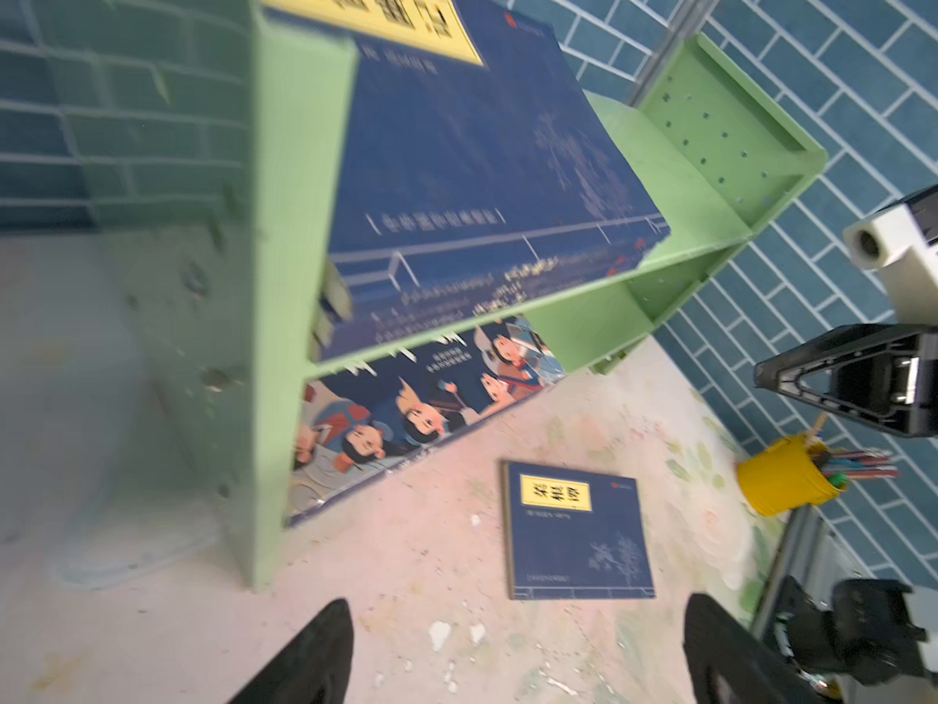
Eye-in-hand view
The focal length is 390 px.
Sorting the large cartoon book located at (385, 412) and the shelved navy book located at (494, 203) by pixel row counted from the top, smallest first, which ends up first in the list: the shelved navy book located at (494, 203) or the large cartoon book located at (385, 412)? the shelved navy book
Ranked by vertical place in the image, with rank 1 nearest the top edge, which of the shelved navy book located at (494, 203) or the large cartoon book located at (385, 412) has the lower-numbered rank? the shelved navy book
Which direction, right or left, do you sweep the large cartoon book located at (385, 412) to get it farther from the gripper, as the camera sees it? left
